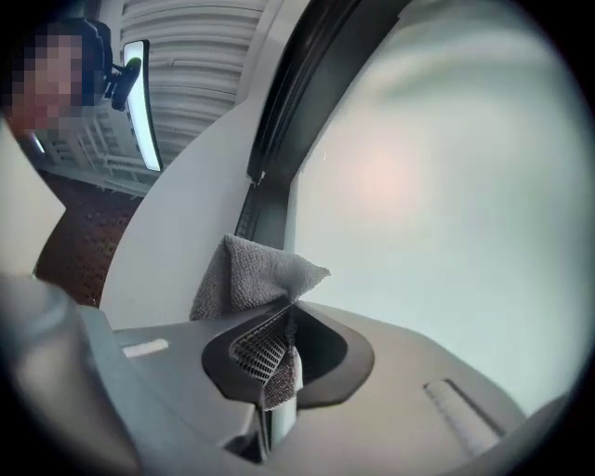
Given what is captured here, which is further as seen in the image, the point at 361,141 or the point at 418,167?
the point at 361,141

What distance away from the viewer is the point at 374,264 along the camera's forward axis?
3.11 inches

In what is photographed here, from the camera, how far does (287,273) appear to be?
10.5 centimetres

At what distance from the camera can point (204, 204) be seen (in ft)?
1.080

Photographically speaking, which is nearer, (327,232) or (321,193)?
(327,232)

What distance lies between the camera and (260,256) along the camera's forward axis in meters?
0.102

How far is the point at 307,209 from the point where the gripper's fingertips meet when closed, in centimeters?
13.1

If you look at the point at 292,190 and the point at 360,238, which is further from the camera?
the point at 292,190

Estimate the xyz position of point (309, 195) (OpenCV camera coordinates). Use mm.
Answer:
(20, -59, 205)

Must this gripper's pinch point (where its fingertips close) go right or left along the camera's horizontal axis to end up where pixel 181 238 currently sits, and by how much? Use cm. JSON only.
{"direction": "left", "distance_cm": 25.6}

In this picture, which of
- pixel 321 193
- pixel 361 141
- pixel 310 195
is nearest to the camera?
pixel 361 141

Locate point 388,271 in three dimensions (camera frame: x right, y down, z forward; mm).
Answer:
(51, 20, 68)

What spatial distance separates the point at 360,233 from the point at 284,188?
0.903 feet

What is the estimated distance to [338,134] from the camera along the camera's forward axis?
0.506ft

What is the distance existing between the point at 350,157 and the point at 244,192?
0.345 m

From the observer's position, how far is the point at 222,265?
0.096 m

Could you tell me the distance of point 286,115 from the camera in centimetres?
19.7

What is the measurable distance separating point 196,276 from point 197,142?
0.485m

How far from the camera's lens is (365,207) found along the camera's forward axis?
0.095 meters

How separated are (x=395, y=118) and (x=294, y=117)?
188 mm

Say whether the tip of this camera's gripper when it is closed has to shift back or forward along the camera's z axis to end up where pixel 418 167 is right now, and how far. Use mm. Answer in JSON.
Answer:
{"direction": "back", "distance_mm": 48}

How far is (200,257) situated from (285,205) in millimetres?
226

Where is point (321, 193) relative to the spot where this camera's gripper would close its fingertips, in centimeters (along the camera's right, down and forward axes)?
(3.9, -10.4, 6.2)

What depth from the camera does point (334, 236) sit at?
12.6 centimetres

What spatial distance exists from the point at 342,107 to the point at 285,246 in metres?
0.244

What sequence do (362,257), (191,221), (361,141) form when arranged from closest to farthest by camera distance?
(362,257), (361,141), (191,221)

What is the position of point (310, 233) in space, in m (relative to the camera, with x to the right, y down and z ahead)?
(0.018, -0.002, 0.173)
